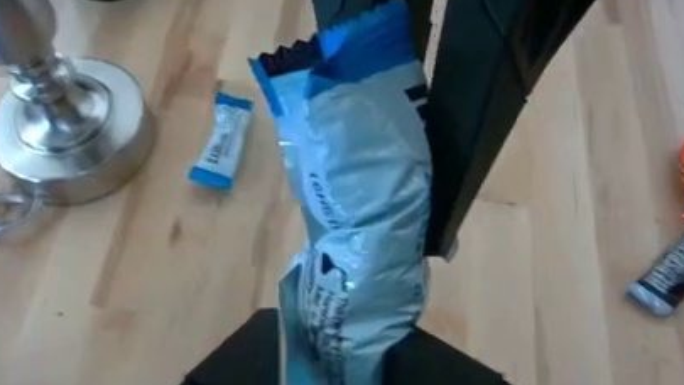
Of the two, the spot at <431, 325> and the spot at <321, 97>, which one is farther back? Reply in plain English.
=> The spot at <431, 325> is the farther one.
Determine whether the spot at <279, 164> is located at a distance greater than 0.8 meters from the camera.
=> no
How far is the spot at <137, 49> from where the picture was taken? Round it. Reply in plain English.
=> Around 0.50 meters.
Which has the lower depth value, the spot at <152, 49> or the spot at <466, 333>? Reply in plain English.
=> Closer: the spot at <466, 333>
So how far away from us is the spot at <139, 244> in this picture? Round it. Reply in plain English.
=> 0.39 meters.
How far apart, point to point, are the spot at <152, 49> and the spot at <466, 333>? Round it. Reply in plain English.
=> That's roughly 0.37 meters.
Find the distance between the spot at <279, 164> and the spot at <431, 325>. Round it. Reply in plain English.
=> I get 0.17 meters.
